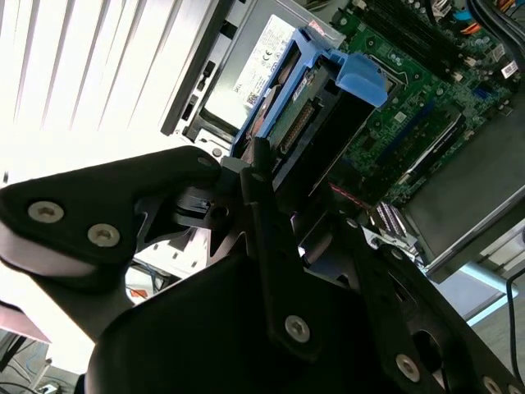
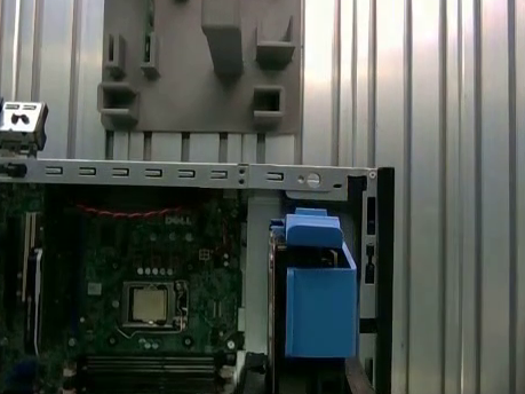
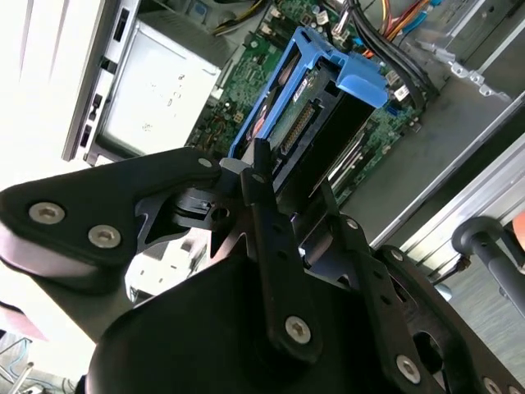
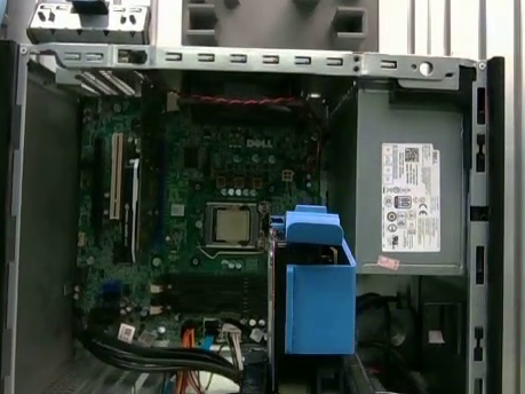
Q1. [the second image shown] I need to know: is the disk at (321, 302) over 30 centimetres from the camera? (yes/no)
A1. no

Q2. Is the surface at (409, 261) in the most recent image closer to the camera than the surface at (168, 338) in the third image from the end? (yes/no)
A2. yes

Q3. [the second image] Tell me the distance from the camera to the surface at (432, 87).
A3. roughly 48.8 centimetres

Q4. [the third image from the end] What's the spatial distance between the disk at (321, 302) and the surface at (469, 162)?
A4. roughly 42.4 centimetres

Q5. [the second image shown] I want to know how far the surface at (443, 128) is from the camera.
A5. roughly 48.7 centimetres

